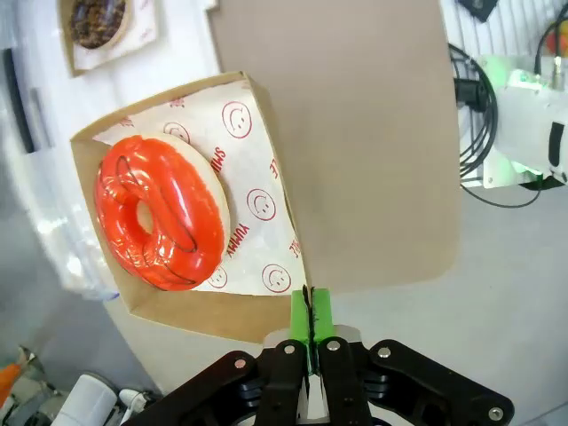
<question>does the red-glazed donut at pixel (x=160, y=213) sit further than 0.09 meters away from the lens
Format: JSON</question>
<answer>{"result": true}</answer>
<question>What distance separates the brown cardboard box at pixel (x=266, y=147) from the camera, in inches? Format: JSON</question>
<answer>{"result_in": 6.0}</answer>
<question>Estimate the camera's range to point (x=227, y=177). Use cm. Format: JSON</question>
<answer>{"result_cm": 16.6}</answer>
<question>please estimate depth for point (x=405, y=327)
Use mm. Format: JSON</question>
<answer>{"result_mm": 1469}</answer>
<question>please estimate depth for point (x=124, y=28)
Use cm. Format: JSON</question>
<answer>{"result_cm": 30.8}</answer>
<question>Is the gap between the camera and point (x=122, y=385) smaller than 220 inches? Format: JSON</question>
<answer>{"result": true}</answer>
